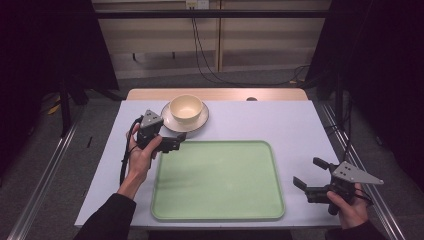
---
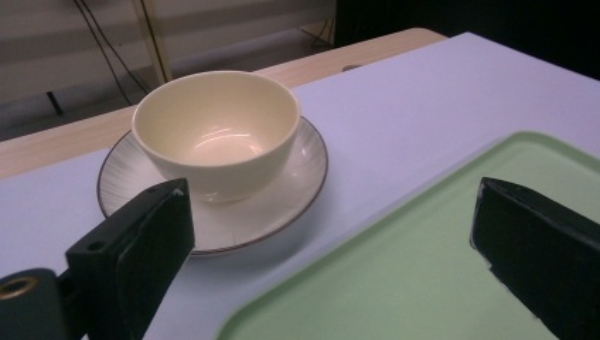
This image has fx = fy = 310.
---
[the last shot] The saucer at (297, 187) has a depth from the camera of 26 centimetres.
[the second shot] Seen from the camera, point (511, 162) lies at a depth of 30 centimetres.
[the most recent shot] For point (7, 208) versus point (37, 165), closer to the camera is point (7, 208).
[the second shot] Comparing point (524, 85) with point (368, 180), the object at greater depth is point (524, 85).
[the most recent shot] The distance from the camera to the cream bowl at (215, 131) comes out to 30 centimetres.
